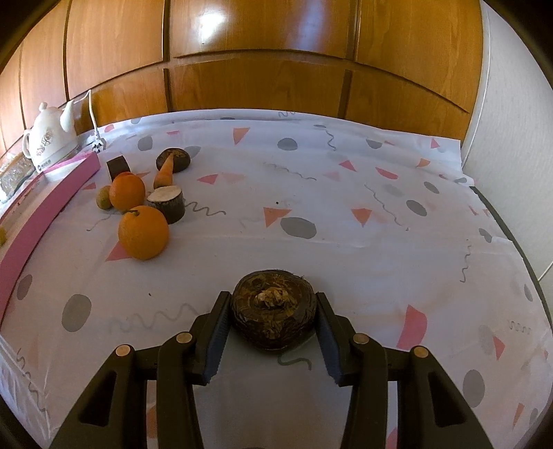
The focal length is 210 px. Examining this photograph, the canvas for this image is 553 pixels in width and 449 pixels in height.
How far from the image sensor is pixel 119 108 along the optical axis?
0.358m

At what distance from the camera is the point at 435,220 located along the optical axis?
0.660 feet

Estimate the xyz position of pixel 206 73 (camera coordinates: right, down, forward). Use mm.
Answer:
(-138, -354, 331)

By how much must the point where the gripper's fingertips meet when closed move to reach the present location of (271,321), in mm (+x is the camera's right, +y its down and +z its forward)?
(-2, 0, -37)

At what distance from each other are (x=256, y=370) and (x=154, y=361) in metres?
0.051

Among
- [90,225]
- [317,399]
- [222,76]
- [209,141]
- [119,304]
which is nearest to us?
[317,399]

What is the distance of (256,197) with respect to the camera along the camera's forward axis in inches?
7.98

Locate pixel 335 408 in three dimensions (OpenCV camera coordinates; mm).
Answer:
(32, 84, 78)

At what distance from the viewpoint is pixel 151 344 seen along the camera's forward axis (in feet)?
0.318

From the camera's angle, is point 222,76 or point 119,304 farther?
point 222,76

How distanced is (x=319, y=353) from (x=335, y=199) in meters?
0.155

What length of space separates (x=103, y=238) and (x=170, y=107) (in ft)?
1.291

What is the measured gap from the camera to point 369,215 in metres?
0.194

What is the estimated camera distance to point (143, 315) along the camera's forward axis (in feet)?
0.356

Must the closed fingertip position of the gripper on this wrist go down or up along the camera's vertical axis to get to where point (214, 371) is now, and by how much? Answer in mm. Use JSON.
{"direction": "down", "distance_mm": 17}

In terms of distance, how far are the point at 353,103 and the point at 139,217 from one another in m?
0.456

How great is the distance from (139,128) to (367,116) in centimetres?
51.8

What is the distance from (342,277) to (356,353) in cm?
7.5

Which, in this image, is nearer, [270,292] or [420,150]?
[270,292]

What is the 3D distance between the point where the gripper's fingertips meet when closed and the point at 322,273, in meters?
0.038

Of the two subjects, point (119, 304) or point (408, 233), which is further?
point (408, 233)

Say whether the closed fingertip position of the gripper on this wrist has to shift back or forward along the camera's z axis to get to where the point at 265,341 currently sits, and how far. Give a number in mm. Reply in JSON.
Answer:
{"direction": "back", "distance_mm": 37}

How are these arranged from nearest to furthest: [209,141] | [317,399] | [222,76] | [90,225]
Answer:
1. [317,399]
2. [90,225]
3. [209,141]
4. [222,76]

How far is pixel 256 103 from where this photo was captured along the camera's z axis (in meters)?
0.384

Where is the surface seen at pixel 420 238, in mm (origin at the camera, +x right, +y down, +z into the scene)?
(148, -2, 175)

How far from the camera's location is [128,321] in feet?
0.340

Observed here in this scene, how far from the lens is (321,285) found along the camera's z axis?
135mm
